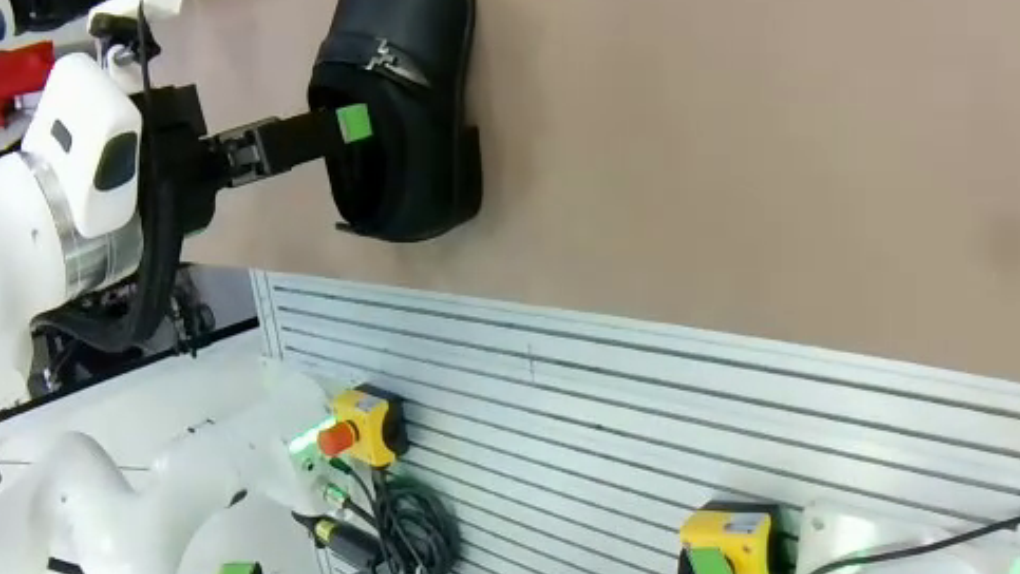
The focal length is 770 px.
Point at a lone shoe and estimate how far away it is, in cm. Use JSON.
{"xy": [395, 45], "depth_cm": 46.8}
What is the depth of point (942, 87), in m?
0.31
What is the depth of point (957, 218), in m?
0.33
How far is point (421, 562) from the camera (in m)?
0.98
